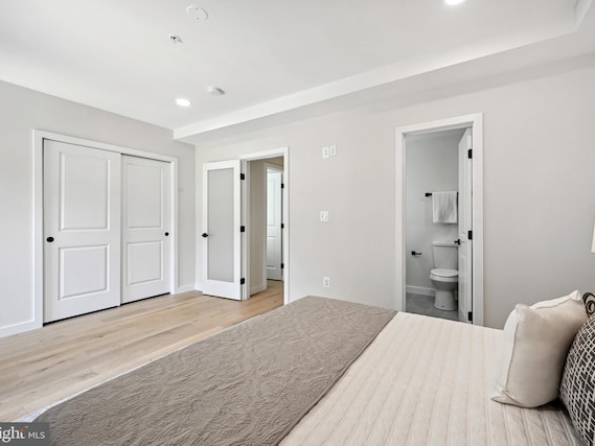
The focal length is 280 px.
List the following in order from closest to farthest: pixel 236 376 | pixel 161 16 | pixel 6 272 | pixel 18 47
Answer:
pixel 236 376 < pixel 161 16 < pixel 18 47 < pixel 6 272

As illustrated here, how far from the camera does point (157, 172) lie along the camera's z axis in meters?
4.16

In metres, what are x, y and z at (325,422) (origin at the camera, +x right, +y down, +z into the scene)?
(0.08, 0.57, 0.79)

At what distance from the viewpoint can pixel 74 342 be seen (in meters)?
2.68

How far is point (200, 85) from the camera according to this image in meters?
2.86

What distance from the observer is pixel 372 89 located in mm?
2524

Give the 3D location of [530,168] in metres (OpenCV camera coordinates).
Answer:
(1.85, -0.43, 2.13)

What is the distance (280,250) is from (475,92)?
4.00 meters

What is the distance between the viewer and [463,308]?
8.68 ft

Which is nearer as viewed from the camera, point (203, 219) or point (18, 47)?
point (18, 47)

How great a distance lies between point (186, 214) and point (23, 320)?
7.03 feet

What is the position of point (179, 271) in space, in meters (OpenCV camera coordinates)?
(-1.79, 0.74, 4.39)

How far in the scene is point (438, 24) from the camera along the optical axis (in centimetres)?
186

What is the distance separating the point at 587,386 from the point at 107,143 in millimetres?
4463

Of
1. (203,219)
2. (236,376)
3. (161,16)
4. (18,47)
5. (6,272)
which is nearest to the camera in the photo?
(236,376)

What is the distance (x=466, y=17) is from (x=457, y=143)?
8.16 feet

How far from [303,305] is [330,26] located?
1.91 metres

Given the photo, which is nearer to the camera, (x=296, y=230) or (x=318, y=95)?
(x=318, y=95)

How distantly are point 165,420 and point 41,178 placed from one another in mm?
3410

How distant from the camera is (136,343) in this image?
2.64 m

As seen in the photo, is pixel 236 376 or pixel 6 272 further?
pixel 6 272

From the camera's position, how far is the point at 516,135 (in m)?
2.18

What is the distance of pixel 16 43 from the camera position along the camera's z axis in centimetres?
224
